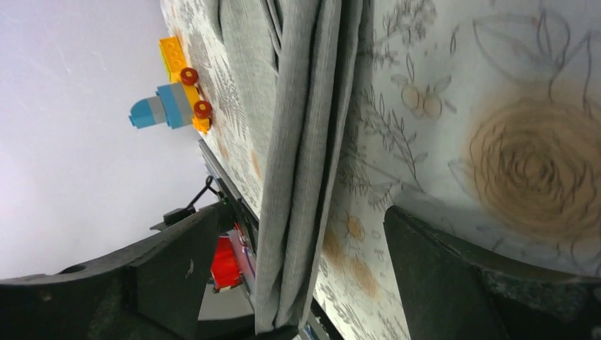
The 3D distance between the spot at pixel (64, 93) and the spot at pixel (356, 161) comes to 73 cm.
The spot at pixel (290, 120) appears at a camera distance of 14 cm.
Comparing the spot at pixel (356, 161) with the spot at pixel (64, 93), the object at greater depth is the spot at pixel (64, 93).
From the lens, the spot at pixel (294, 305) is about 18 cm away.
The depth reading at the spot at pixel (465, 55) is 9 cm.
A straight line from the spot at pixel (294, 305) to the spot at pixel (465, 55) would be 16 cm long.
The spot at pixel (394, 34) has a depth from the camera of 11 cm.
